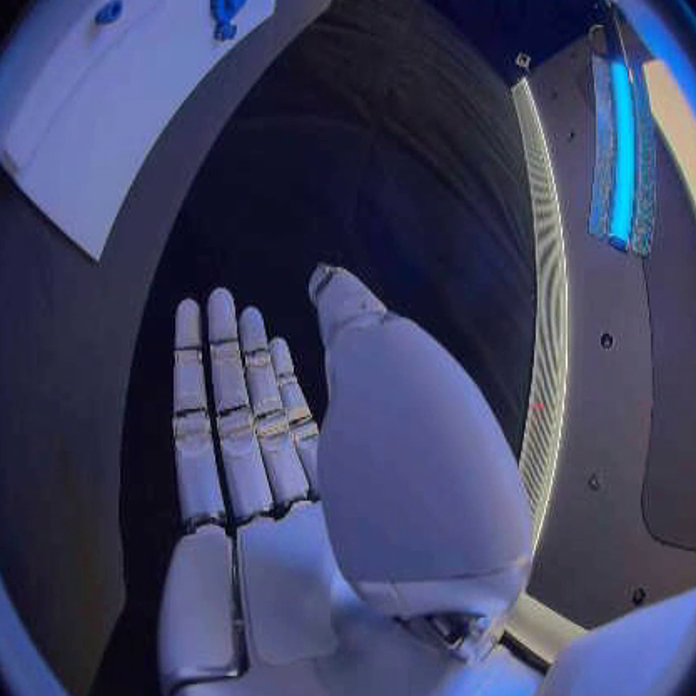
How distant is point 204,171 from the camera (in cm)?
27.6

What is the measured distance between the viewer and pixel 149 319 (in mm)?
236

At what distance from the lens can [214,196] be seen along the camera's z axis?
290 millimetres

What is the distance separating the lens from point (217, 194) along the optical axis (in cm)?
29.3

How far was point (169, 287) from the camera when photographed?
0.253m

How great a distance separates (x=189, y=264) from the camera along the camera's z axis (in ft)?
0.888

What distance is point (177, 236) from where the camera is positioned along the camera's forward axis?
0.259 metres
